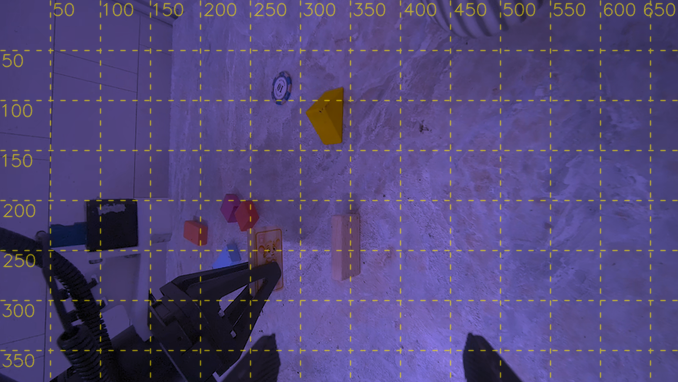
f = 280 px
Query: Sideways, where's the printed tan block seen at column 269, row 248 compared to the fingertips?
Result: 9.3 centimetres left
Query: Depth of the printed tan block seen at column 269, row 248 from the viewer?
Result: 27.3 centimetres
